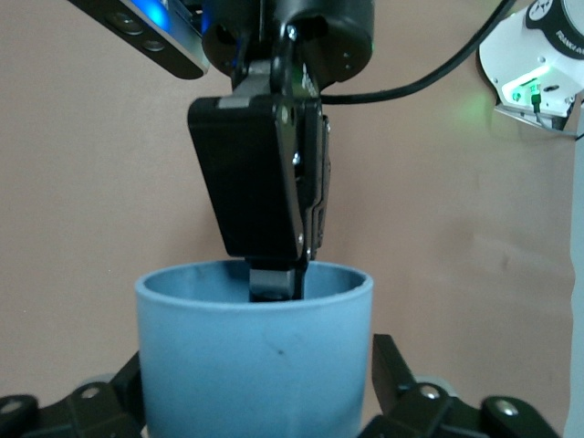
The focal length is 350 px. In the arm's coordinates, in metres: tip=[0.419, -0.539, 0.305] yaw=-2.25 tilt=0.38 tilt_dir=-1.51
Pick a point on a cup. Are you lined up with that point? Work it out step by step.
Cup: pixel (235, 367)
Where the gripper would land: (272, 356)
Error right in the image ≈ -0.024 m
Error up in the image ≈ 0.011 m, ignoring height (the point only appears below the landing spot because of the viewpoint)
Image right, in the arm's axes = (cos(yaw), sin(yaw)) = (cos(-2.25), sin(-2.25)) = (-0.628, -0.778)
Image up, in the arm's axes = (-sin(yaw), cos(yaw)) = (0.778, -0.628)
Move = error right * image right + error up * image up = -0.024 * (-0.628, -0.778) + 0.011 * (0.778, -0.628) = (0.024, 0.012) m
New position = tip + move = (0.419, -0.539) + (0.024, 0.012) = (0.443, -0.527) m
Length of the move = sqrt(0.024^2 + 0.012^2) = 0.027 m
Lined up (within 0.02 m)? 0.027 >= 0.02, so no
